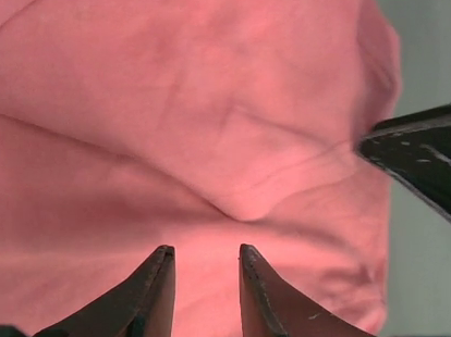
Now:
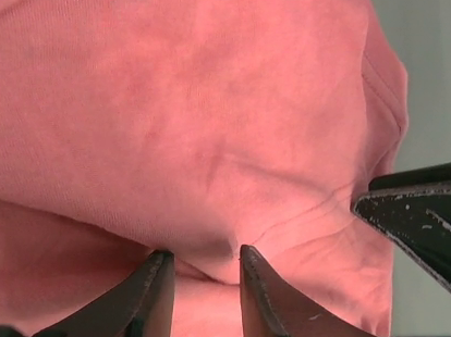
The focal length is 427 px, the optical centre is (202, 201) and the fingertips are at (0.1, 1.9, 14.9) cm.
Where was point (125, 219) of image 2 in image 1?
[153, 155]
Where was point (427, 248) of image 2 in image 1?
[423, 180]
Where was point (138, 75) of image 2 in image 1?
[163, 36]
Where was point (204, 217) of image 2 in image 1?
[217, 158]
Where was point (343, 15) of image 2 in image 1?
out of view
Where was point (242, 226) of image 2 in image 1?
[250, 168]
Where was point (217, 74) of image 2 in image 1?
[228, 37]
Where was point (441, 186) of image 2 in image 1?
[436, 121]
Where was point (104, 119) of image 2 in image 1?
[136, 71]
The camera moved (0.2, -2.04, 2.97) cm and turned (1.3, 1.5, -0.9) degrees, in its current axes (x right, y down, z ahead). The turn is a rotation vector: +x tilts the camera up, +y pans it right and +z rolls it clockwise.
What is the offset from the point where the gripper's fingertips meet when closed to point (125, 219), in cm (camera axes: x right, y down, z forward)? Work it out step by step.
In image 1: (153, 155)
Lens distortion: small
Without the rotation = (153, 155) rotated by (-1.3, -1.5, 0.9) degrees = (142, 164)
Disparity in y = 164 - 219 = -55 px
Pixels from centre = 164 - 201 = -37 px
Depth = (focal length × move down - pixels from centre × move ahead) / disparity = (427 × (-2.04) - (-37) × 2.97) / (-55) = (-871.08 - (-109.89)) / (-55) = -761.19 / (-55) = 13.8 cm
Right of the camera = (x - centre x) × depth / focal length = (125 - 202) × 13.8 / 427 = -2.5 cm
Down from the camera = (y - centre y) × depth / focal length = (219 - 201) × 13.8 / 427 = 0.6 cm
Offset = (right, down, depth) - fingertips = (-2.5, 0.6, 13.8) - (0.1, 1.9, 14.9) = (-2.6, -1.3, -1.1) cm
Between the fingers? maybe
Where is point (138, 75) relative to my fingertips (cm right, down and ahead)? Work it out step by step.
In image 1: (163, 36)
Lens distortion: small
Without the rotation = (163, 36) rotated by (-1.3, -1.5, 0.9) degrees = (155, 46)
Disparity in y = 46 - 75 = -29 px
Pixels from centre = 46 - 201 = -155 px
Depth = (focal length × move down - pixels from centre × move ahead) / disparity = (427 × (-2.04) - (-155) × 2.97) / (-29) = (-871.08 - (-460.35)) / (-29) = -410.73 / (-29) = 14.2 cm
Right of the camera = (x - centre x) × depth / focal length = (138 - 202) × 14.2 / 427 = -2.1 cm
Down from the camera = (y - centre y) × depth / focal length = (75 - 201) × 14.2 / 427 = -4.2 cm
Offset = (right, down, depth) - fingertips = (-2.1, -4.2, 14.2) - (0.1, 1.9, 14.9) = (-2.2, -6.1, -0.7) cm
Between the fingers? no
